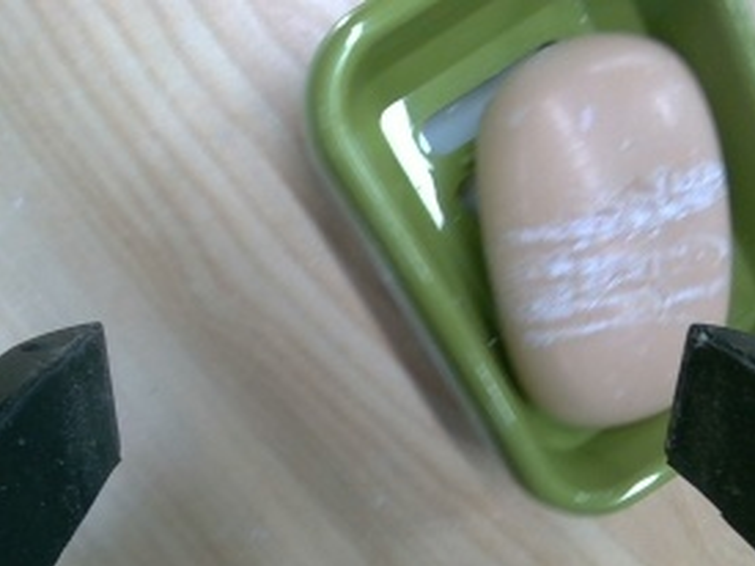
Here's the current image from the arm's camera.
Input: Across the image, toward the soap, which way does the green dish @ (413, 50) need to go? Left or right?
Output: Right.
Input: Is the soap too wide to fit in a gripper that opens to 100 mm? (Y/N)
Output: N.
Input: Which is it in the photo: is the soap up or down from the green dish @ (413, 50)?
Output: Down.
